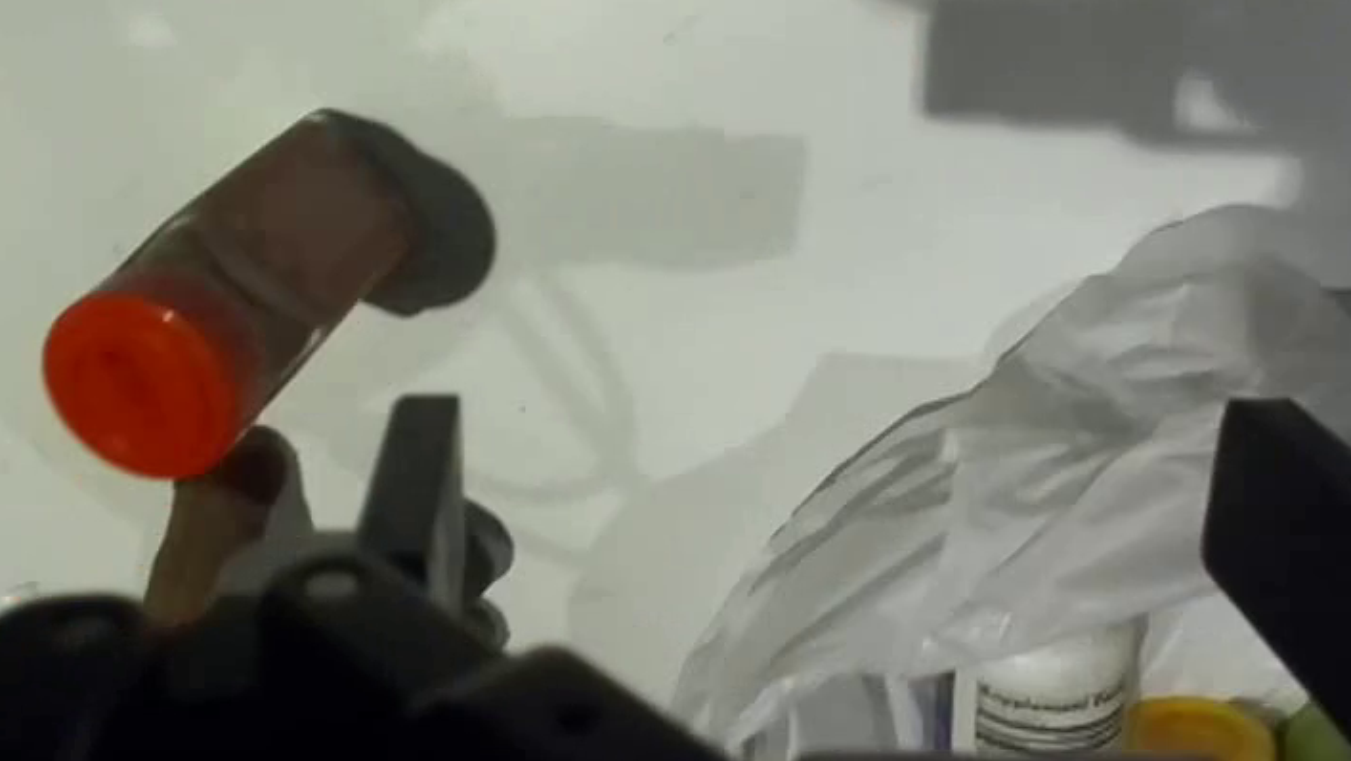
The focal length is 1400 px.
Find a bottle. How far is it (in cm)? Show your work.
Position in the image: (193, 333)
Edges: (171, 218), (308, 355)
Size in pixels = √((308 - 171)² + (355 - 218)²) = 194 px
Physical size ≈ 4.1 cm
Distance from the camera = focal length · physical size / size in pixels = 1400 · 4.1 / 194 = 29.6 cm
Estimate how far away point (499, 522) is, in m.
0.410
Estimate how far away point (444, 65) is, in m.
0.354
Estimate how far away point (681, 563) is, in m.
0.401
